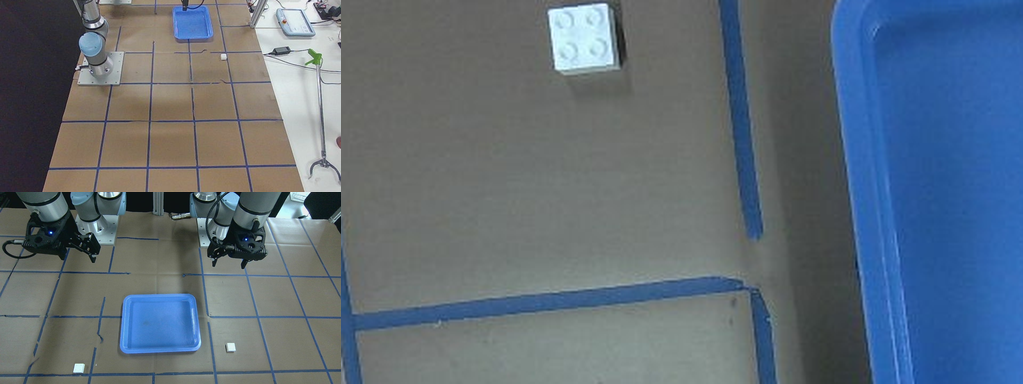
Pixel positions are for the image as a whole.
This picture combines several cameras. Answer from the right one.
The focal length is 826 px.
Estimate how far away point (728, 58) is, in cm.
45.7
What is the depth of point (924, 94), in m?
0.453
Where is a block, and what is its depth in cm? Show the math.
Position in the image: (586, 38)
Opposite edges: (581, 3), (590, 74)
Size in the image = sqrt((590 - 581)**2 + (74 - 3)**2) = 72 px
Real size ~ 3.7 cm
Distance from the camera = focal length * real size / size in the image = 826 * 3.7 / 72 = 42.4 cm
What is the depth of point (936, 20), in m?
0.449
